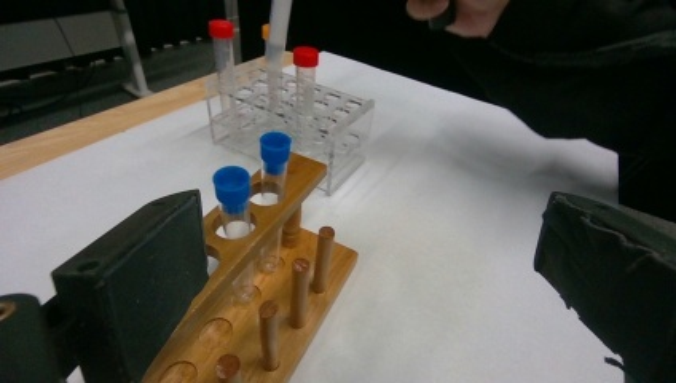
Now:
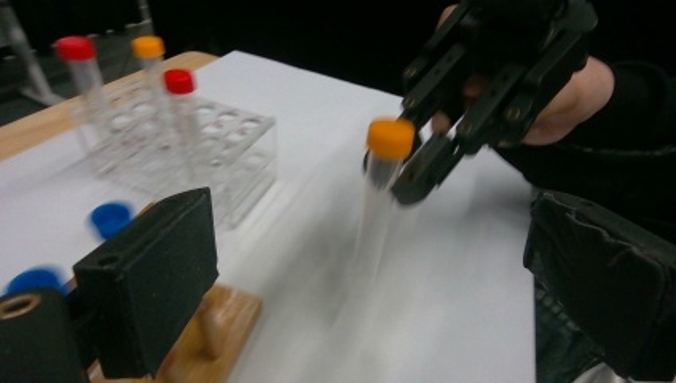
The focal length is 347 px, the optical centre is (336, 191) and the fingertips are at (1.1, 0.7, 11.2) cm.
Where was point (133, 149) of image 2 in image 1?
[251, 118]
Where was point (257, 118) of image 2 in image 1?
[358, 101]
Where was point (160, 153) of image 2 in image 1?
[274, 123]
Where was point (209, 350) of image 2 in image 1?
[316, 283]
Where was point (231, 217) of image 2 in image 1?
[329, 185]
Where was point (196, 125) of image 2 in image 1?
[311, 98]
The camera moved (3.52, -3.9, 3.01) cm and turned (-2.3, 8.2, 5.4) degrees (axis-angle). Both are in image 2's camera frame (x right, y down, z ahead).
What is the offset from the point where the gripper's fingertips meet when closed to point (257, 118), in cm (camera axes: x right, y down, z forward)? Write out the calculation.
Same point in image 1: (358, 101)
Lens distortion: small
With the camera's turn undone = (358, 101) rotated by (2.3, -8.2, -5.4) degrees = (299, 86)
Parallax in x = 299 - 257 = 42 px
Pixels from centre = 299 - 336 = -37 px
Depth = (focal length × move right - pixels from centre × move ahead) / parallax = (347 × 3.52 - (-37) × 3.01) / 42 = (1221.44 - (-111.37)) / 42 = 1332.81 / 42 = 31.7 cm
Right of the camera = (x - centre x) × depth / focal length = (257 - 336) × 31.7 / 347 = -7.2 cm
Down from the camera = (y - centre y) × depth / focal length = (118 - 191) × 31.7 / 347 = -6.7 cm
From the fingertips = (right, down, depth) - fingertips = (-7.2, -6.7, 31.7) - (1.1, 0.7, 11.2) = (-8.3, -7.4, 20.5) cm
Is that point where the fingertips would close? no
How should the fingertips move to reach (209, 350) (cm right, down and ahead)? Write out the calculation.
Same point in image 1: (316, 283)
Lens distortion: small
With the camera's turn undone = (316, 283) rotated by (2.3, -8.2, -5.4) degrees = (274, 273)
Parallax in y = 273 - 350 = -77 px
Pixels from centre = 273 - 191 = 82 px
Depth = (focal length × move down - pixels from centre × move ahead) / parallax = (347 × (-3.9) - 82 × 3.01) / (-77) = (-1353.3 - 246.82) / (-77) = -1600.12 / (-77) = 20.8 cm
Right of the camera = (x - centre x) × depth / focal length = (209 - 336) × 20.8 / 347 = -7.6 cm
Down from the camera = (y - centre y) × depth / focal length = (350 - 191) × 20.8 / 347 = 9.5 cm
From the fingertips = (right, down, depth) - fingertips = (-7.6, 9.5, 20.8) - (1.1, 0.7, 11.2) = (-8.7, 8.8, 9.6) cm
Is that point where the fingertips would close? no
